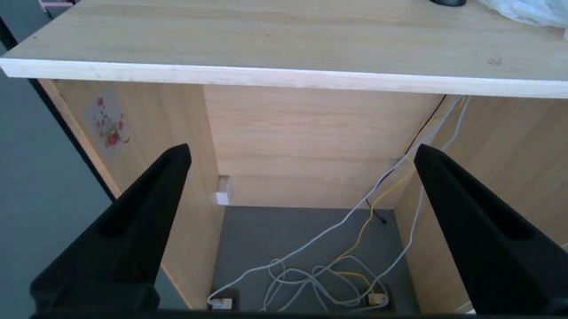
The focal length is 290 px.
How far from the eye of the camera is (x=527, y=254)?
78 millimetres

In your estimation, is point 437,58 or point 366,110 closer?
point 437,58

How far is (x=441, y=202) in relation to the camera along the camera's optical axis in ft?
0.37

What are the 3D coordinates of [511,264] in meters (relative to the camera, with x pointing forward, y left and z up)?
(0.078, -0.061, -0.025)

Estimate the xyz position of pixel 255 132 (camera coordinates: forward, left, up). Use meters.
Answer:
(0.968, 0.090, 0.119)

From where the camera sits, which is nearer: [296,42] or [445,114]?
[296,42]

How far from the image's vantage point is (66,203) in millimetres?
1254

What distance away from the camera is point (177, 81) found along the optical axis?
0.27 metres

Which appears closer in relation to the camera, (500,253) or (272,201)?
(500,253)

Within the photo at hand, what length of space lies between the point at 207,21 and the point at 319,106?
0.59 metres

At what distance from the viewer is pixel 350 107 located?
894 millimetres

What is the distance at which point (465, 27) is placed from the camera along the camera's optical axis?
0.35 metres

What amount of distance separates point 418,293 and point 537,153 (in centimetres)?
66.6

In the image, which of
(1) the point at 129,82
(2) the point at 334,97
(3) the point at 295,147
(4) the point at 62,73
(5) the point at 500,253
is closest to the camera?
(5) the point at 500,253

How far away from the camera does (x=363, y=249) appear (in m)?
1.16

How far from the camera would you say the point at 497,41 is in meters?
0.33

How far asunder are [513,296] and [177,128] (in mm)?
664

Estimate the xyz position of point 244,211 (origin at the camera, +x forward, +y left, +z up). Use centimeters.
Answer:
(123.9, 15.9, -17.8)

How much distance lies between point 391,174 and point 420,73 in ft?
2.92

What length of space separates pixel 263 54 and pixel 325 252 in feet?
3.23

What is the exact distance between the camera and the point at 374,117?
0.92 meters

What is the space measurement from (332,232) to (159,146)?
2.701ft

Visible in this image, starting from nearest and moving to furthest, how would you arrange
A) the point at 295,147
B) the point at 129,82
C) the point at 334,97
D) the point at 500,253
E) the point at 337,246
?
1. the point at 500,253
2. the point at 129,82
3. the point at 334,97
4. the point at 295,147
5. the point at 337,246
